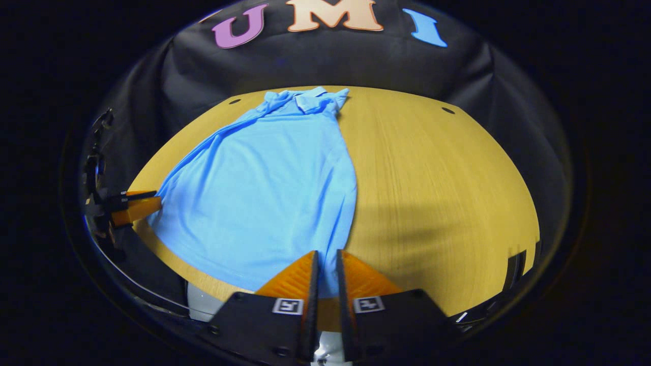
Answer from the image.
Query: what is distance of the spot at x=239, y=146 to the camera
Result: The spot at x=239, y=146 sits about 254 millimeters away.
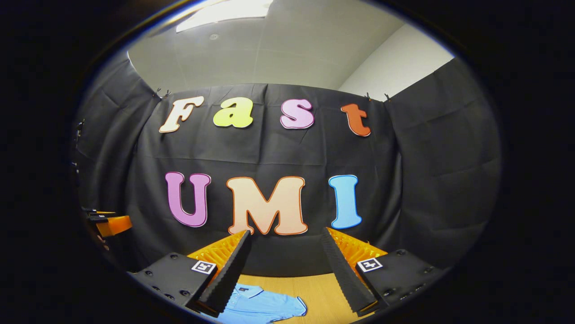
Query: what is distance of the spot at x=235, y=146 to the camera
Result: The spot at x=235, y=146 sits about 690 millimeters away.
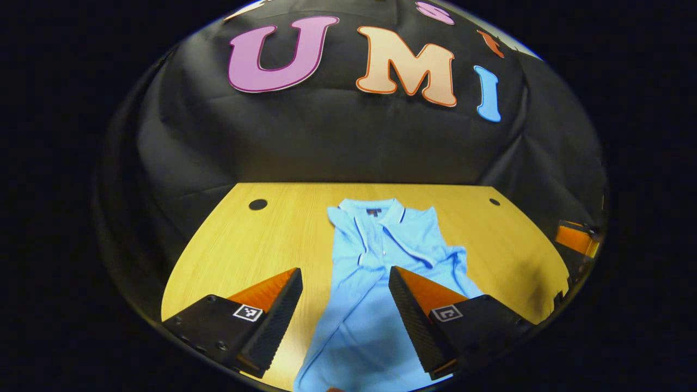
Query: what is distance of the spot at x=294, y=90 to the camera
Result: The spot at x=294, y=90 sits about 349 millimeters away.
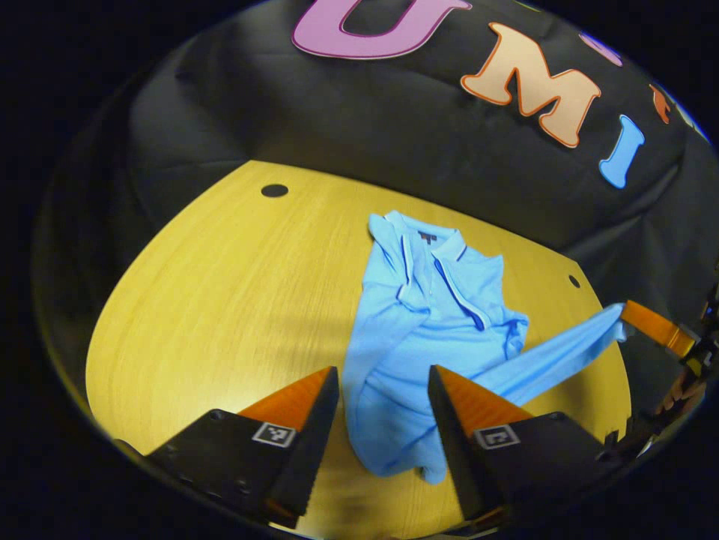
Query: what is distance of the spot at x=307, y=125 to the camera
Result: The spot at x=307, y=125 sits about 411 millimeters away.
